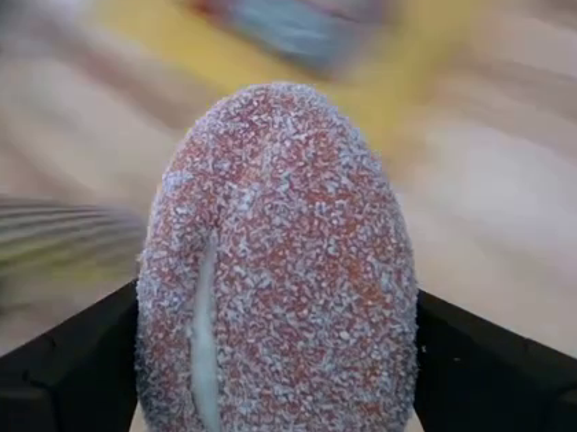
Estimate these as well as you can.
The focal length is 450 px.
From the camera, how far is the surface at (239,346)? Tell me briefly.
Along the camera's viewing axis, the surface at (239,346) is 79 millimetres out.
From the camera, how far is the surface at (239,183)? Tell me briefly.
Along the camera's viewing axis, the surface at (239,183) is 84 millimetres out.
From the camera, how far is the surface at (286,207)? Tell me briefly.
Along the camera's viewing axis, the surface at (286,207) is 82 millimetres out.
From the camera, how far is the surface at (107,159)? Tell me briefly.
Along the camera's viewing axis, the surface at (107,159) is 386 millimetres out.
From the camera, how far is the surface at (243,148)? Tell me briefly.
Along the camera's viewing axis, the surface at (243,148) is 86 millimetres out.
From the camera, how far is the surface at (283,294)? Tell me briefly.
Along the camera's viewing axis, the surface at (283,294) is 80 millimetres out.
